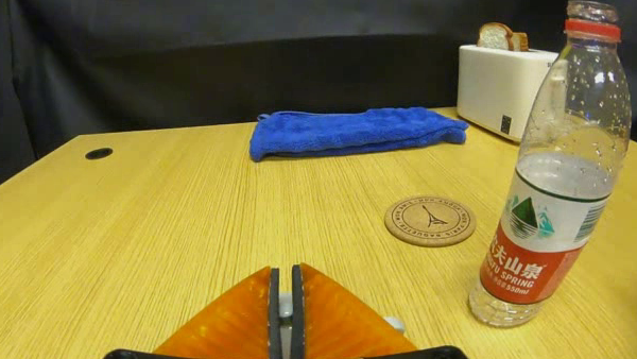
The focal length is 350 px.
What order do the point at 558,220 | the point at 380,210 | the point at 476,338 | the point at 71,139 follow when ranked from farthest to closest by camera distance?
the point at 71,139 → the point at 380,210 → the point at 476,338 → the point at 558,220

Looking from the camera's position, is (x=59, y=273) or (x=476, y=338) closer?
(x=476, y=338)

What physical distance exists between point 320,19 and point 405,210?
440 millimetres

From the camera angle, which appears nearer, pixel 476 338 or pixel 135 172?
pixel 476 338

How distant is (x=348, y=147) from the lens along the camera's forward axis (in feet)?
1.675

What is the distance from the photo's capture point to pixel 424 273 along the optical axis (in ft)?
0.832

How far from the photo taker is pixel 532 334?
0.173 meters

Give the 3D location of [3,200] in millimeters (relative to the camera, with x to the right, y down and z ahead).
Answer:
(-452, 58, 336)

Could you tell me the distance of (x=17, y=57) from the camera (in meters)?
0.524

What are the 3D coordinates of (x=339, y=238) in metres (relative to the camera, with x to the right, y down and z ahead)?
(0.019, 0.061, 0.306)

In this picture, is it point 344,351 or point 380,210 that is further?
point 380,210

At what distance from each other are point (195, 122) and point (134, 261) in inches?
18.31

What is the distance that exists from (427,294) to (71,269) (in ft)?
0.977

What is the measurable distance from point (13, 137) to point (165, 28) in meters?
0.500

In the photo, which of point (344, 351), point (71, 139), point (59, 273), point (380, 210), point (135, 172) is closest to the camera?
point (344, 351)

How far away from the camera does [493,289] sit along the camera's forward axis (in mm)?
179

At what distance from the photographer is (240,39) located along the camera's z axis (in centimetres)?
57.4

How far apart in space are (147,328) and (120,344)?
0.082ft

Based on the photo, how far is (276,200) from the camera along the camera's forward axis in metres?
0.381

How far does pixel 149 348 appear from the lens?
0.177 meters

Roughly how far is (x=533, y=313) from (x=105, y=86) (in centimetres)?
80.9

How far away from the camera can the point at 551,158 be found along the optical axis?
134 millimetres

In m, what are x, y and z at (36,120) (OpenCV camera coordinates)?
(-0.693, -0.137, 0.614)
